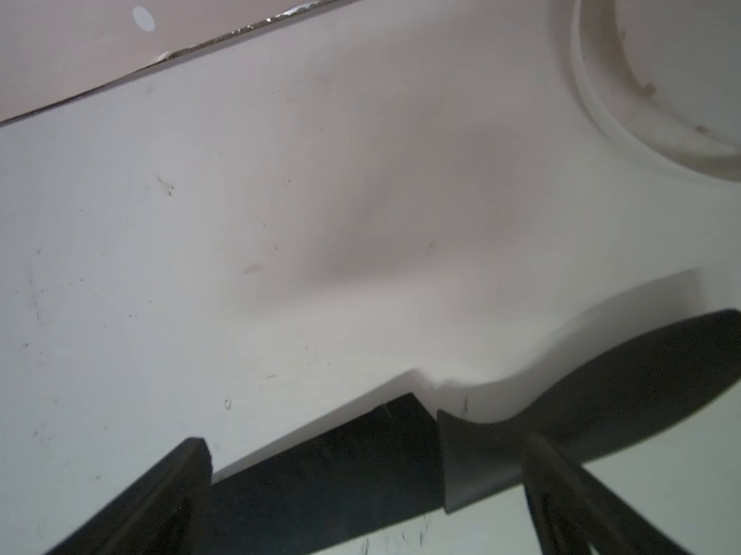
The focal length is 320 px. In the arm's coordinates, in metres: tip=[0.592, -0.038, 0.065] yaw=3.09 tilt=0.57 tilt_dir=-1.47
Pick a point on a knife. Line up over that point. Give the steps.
Knife: at (397, 465)
Where the gripper would land: (374, 408)
Error right in the picture: about 0.010 m
Error up in the picture: about -0.023 m
Picture right, in the arm's axes = (cos(yaw), sin(yaw)) = (cos(3.09), sin(3.09)) = (-0.999, 0.052)
Picture up, in the arm's axes = (-sin(yaw), cos(yaw)) = (-0.052, -0.999)
Move = error right * picture right + error up * picture up = 0.010 * (-0.999, 0.052) + (-0.023) * (-0.052, -0.999) = (-0.009, 0.023) m
Target = tip + move = (0.592, -0.038) + (-0.009, 0.023) = (0.583, -0.015) m
Length of the move = sqrt((-0.009)^2 + 0.023^2) = 0.025 m
Lined up to begin with (within 0.02 m)? 0.025 >= 0.02, so no
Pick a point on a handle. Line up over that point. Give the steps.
Handle: at (656, 378)
Where the gripper would land: (374, 408)
Error right in the picture: about 0.104 m
Error up in the picture: about 0.018 m
Picture right, in the arm's axes = (cos(yaw), sin(yaw)) = (cos(3.09), sin(3.09)) = (-0.999, 0.052)
Picture up, in the arm's axes = (-sin(yaw), cos(yaw)) = (-0.052, -0.999)
Move = error right * picture right + error up * picture up = 0.104 * (-0.999, 0.052) + 0.018 * (-0.052, -0.999) = (-0.105, -0.013) m
Target = tip + move = (0.592, -0.038) + (-0.105, -0.013) = (0.487, -0.051) m
Length of the move = sqrt((-0.105)^2 + (-0.013)^2) = 0.106 m
Lined up to begin with (within 0.02 m)? 0.106 >= 0.02, so no
